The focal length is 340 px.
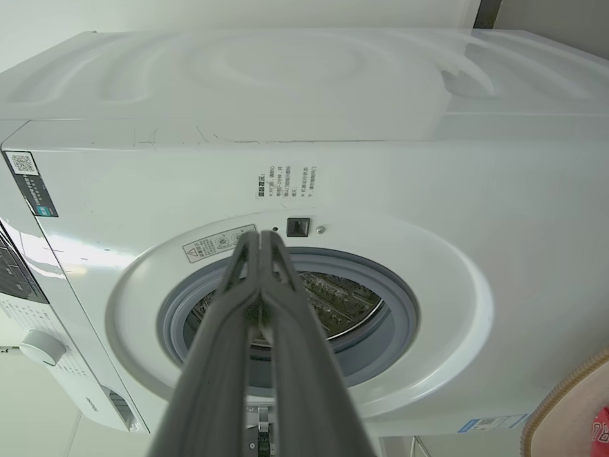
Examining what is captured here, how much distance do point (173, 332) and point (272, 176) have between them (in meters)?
0.277

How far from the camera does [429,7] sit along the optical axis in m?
0.763

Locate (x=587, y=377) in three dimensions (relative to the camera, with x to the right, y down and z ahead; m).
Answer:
(0.330, 0.174, 0.436)

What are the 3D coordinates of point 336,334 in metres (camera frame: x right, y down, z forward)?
(0.056, 0.193, 0.642)

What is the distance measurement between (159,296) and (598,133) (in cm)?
45.1

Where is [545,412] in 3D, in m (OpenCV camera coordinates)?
(0.317, 0.244, 0.490)

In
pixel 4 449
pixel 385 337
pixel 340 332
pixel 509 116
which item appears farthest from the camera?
pixel 4 449

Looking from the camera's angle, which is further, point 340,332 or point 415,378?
point 340,332

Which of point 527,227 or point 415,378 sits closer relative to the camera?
point 527,227

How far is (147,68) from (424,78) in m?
0.340

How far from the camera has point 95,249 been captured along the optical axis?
1.018ft

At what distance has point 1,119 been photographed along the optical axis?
0.268 meters

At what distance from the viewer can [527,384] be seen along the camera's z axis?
1.901 feet

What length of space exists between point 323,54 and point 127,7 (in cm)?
49.6

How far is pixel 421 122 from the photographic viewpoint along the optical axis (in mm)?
303

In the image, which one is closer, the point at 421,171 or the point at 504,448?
the point at 421,171

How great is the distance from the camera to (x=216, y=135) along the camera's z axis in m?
0.265

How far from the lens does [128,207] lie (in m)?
0.282

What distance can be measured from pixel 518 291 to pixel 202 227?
353 millimetres

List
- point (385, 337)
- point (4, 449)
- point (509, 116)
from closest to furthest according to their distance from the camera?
point (509, 116) → point (385, 337) → point (4, 449)

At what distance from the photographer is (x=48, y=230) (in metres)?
0.291

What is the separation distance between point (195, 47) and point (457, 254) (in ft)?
1.539

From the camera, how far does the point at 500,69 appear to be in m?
0.464
